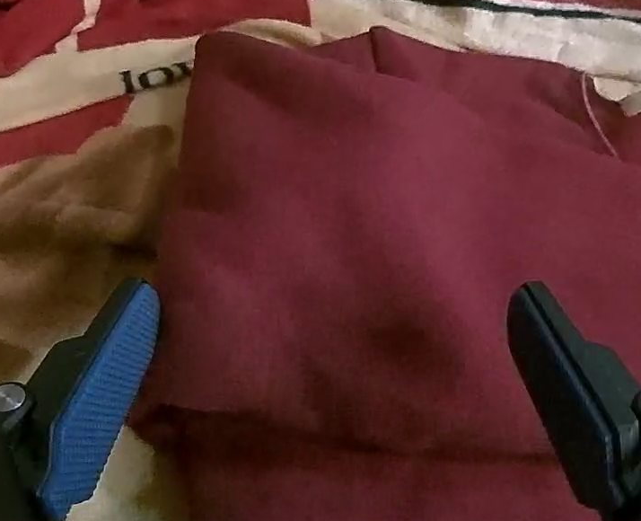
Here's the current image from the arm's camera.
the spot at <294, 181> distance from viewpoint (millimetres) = 150
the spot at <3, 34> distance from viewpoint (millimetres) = 226
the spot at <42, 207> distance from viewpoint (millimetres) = 167
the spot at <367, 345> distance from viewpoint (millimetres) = 126
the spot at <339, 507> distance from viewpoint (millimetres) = 115
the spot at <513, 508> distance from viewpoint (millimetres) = 118
